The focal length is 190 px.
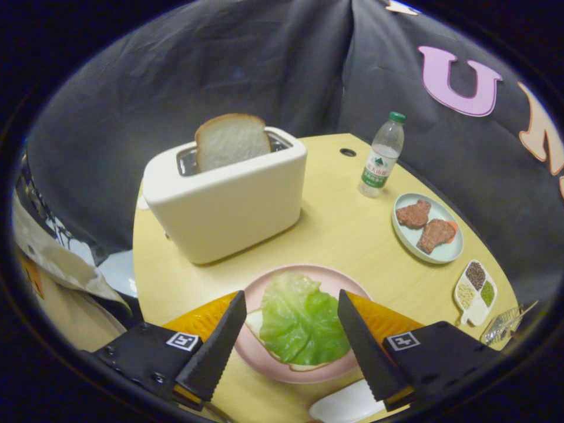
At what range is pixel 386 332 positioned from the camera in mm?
69

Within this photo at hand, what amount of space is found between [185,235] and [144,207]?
10.62 inches

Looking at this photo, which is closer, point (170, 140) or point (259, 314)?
point (259, 314)

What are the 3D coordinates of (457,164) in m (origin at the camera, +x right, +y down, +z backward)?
(0.523, -0.176, -0.382)

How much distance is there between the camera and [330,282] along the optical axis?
250 millimetres

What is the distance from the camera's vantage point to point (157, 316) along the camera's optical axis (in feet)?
0.689

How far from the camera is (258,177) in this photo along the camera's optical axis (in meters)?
0.214

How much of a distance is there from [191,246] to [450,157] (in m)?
0.700

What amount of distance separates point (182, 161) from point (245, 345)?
28.4cm

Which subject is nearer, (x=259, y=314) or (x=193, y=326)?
(x=193, y=326)

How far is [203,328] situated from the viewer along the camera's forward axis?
79mm

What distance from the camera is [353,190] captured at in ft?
1.419

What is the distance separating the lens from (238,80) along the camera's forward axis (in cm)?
52.4

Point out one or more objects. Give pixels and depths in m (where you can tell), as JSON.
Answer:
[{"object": "leafy greens", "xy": [300, 323]}, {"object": "water bottle", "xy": [382, 155]}, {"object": "pink plate", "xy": [324, 276], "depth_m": 0.253}, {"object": "pale tray", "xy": [406, 238], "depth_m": 0.295}, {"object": "cream toaster", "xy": [227, 205], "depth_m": 0.218}, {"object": "tabletop", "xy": [329, 235], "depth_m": 0.340}]

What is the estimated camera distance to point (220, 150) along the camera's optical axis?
0.217 metres

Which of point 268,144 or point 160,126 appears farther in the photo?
point 160,126

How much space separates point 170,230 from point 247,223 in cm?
10.6

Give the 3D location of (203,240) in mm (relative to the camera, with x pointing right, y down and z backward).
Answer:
(-106, 43, -241)
